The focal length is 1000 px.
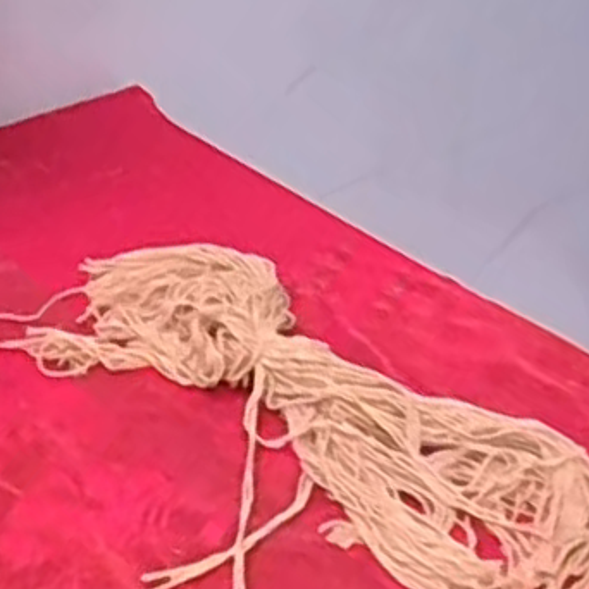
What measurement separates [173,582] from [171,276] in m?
0.238

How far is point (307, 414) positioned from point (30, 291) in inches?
9.39

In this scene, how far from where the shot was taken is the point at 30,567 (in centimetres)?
47.0

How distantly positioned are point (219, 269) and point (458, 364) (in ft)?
0.523

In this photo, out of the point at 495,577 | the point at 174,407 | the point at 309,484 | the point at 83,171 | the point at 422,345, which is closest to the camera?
the point at 495,577

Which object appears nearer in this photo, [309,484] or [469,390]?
[309,484]

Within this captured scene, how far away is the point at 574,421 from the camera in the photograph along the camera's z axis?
0.563m

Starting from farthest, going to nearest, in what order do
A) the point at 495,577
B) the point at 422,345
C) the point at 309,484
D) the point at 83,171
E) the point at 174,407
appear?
the point at 83,171 → the point at 422,345 → the point at 174,407 → the point at 309,484 → the point at 495,577

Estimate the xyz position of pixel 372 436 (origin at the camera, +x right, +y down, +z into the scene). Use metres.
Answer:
(0.040, 0.073, 0.531)

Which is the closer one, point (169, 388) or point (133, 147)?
point (169, 388)

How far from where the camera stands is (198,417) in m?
0.558

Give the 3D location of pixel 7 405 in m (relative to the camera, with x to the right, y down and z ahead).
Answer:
(-0.161, 0.062, 0.558)

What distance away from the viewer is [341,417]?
539 millimetres

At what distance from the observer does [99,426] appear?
55.2 centimetres

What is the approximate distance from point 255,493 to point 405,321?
181 mm

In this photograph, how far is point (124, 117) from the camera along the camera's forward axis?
882 millimetres

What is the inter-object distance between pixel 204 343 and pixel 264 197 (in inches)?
10.03

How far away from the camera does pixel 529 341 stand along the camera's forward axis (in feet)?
2.073

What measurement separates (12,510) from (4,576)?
3.7 centimetres

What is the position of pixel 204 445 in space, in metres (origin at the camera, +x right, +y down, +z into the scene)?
(-0.048, 0.080, 0.540)

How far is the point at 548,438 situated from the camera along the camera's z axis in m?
0.530

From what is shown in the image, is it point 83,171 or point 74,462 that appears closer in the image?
point 74,462

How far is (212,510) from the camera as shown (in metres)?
0.503
